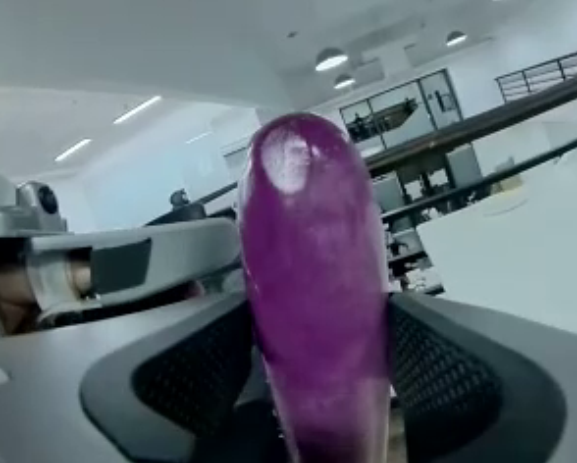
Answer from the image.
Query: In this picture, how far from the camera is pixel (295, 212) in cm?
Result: 11.1 cm.
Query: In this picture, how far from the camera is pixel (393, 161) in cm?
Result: 96.1 cm.
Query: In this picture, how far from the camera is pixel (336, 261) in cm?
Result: 11.5 cm.
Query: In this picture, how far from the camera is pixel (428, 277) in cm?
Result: 511.0 cm.
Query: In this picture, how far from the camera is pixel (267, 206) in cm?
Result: 11.3 cm.
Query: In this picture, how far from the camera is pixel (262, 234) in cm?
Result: 11.7 cm.
